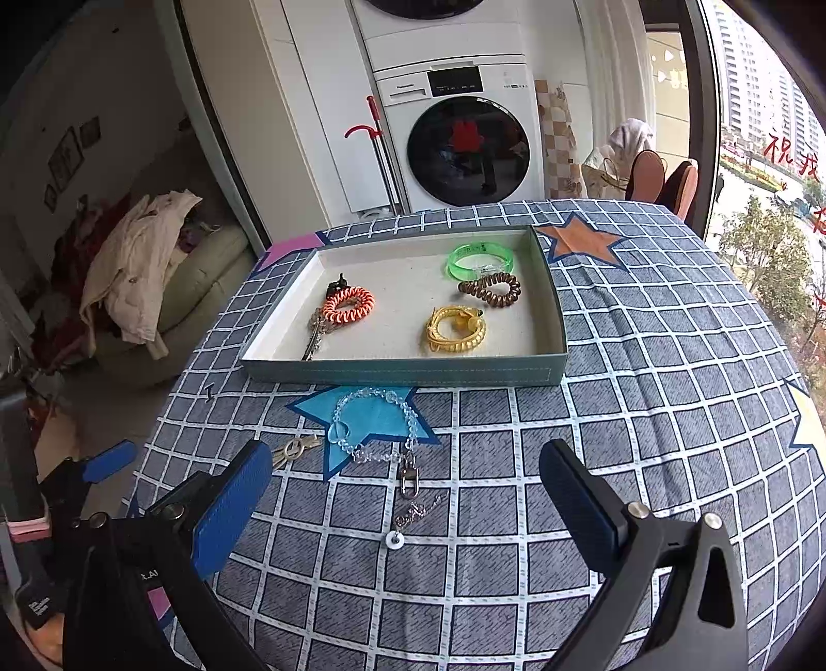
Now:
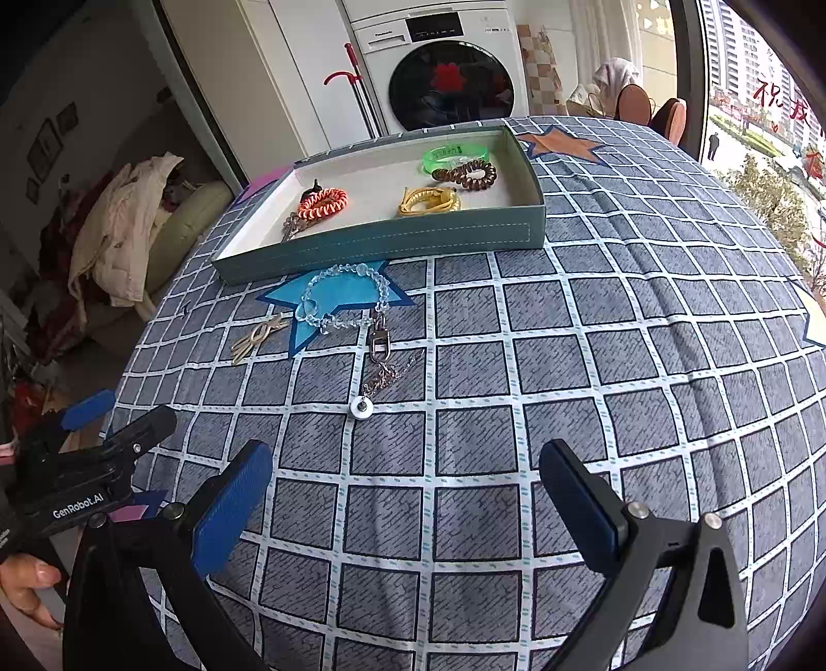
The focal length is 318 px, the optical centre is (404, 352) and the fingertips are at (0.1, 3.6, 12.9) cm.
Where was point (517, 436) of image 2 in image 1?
[520, 569]
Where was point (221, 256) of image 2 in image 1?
[248, 355]
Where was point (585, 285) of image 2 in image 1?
[593, 429]
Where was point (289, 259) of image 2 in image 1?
[319, 374]
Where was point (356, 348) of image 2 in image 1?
[387, 481]
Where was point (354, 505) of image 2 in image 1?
[387, 614]
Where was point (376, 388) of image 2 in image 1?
[406, 523]
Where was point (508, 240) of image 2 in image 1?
[529, 380]
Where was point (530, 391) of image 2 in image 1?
[534, 531]
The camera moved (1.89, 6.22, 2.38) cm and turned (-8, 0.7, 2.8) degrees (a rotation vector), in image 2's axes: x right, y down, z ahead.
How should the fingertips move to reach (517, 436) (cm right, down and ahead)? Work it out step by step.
In image 1: (520, 569)
Lens distortion: too large to triangulate
Depth ≈ 13.5 cm
Right of the camera ≈ 5.2 cm
Down from the camera ≈ 3.9 cm
From the fingertips = (right, down, depth) − fingertips = (5.2, 3.9, 13.5) − (0.1, 3.6, 12.9) = (5.1, 0.3, 0.6) cm
Between the fingers? no
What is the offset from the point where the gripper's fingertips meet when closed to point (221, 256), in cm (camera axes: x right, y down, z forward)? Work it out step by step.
In image 1: (248, 355)
Lens distortion: too large to triangulate
Depth ≈ 26.5 cm
Right of the camera ≈ -18.0 cm
Down from the camera ≈ -9.4 cm
From the fingertips = (right, down, depth) − fingertips = (-18.0, -9.4, 26.5) − (0.1, 3.6, 12.9) = (-18.1, -13.0, 13.6) cm
Between the fingers? no
